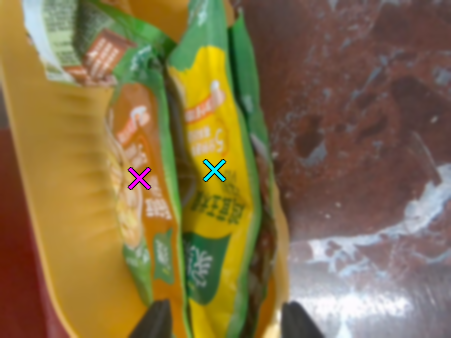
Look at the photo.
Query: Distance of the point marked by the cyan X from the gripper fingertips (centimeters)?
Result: 5.1
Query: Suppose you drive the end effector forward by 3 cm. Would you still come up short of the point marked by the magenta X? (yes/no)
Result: Yes.
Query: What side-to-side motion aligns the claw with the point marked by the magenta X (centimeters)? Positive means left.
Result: 4.8
